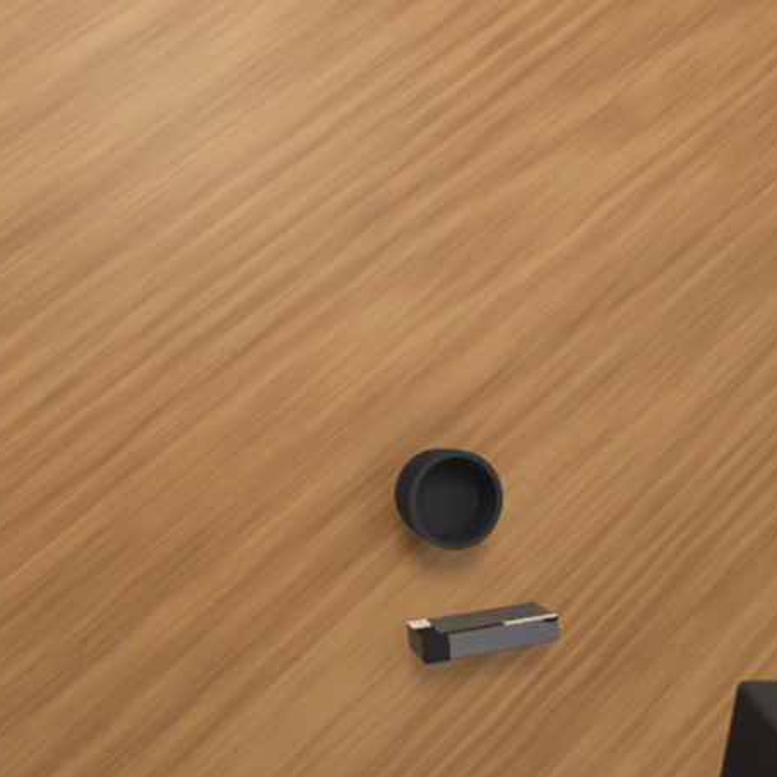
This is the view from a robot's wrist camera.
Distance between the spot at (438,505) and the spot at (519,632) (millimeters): 52
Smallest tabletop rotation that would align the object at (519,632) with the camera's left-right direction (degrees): 5
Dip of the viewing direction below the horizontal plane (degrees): 73
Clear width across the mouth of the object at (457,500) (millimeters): 30
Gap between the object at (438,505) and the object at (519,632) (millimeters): 29
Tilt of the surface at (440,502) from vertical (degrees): 90
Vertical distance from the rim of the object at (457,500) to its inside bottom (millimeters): 15
